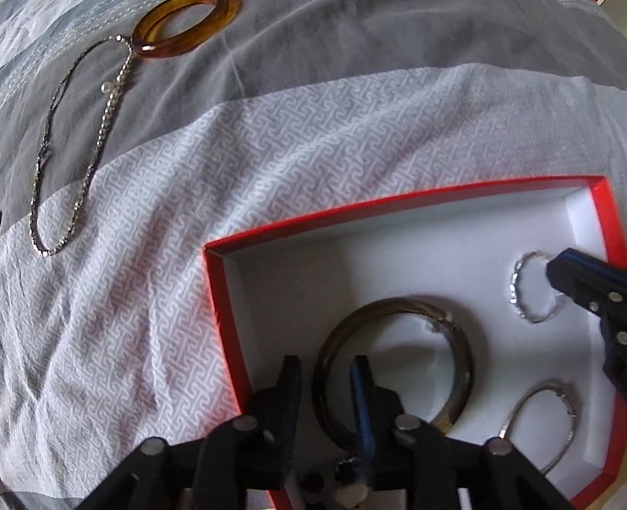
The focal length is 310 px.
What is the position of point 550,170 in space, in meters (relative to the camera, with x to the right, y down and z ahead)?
(0.143, -0.056, 0.142)

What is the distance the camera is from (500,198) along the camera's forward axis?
12.1 cm

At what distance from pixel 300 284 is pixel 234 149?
0.07 metres

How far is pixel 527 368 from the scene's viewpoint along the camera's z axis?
5.07 inches

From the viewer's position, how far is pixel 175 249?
134 mm

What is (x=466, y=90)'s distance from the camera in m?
0.15

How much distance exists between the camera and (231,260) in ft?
0.39

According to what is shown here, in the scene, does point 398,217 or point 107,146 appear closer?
point 398,217

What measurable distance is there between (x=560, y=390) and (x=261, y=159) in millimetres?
214

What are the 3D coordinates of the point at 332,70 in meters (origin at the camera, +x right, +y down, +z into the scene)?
(0.009, -0.103, 0.149)

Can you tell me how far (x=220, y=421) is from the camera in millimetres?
120

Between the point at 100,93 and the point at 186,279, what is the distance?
0.15 metres

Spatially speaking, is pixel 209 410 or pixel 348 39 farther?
pixel 348 39

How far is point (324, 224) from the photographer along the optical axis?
11.0 centimetres

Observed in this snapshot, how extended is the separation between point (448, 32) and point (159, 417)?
285mm

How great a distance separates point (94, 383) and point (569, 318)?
269 mm

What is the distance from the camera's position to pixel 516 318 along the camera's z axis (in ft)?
0.43

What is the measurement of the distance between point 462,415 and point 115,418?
0.18 metres

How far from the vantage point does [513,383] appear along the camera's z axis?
0.418ft

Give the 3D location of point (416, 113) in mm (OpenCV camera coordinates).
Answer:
(53, -76, 144)

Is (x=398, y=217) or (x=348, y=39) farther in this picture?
(x=348, y=39)
